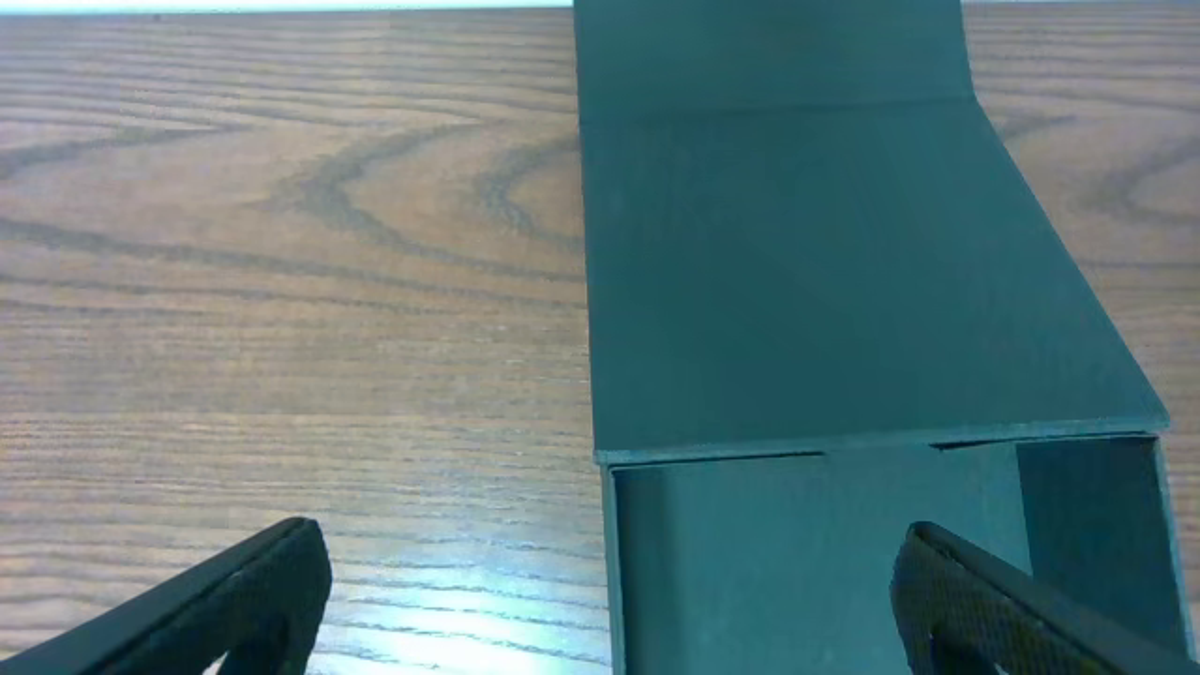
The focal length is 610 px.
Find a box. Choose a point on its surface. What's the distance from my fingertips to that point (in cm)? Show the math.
Where the fingertips would meet: pixel (598, 554), depth ≈ 9.5 cm
Box: pixel (869, 375), depth ≈ 22.1 cm
Ahead = object depth - fingertip depth = 22.1 - 9.5 = 12.6 cm
Right of the fingertips ≈ 9.7 cm
Down from the fingertips ≈ -2.0 cm
Straight-line distance = sqrt(ahead^2 + right^2 + down^2) = sqrt(12.6^2 + 9.7^2 + (-2.0)^2) = 16.0 cm
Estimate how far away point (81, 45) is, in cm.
32.0
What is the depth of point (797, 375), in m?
0.222
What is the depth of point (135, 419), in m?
0.296
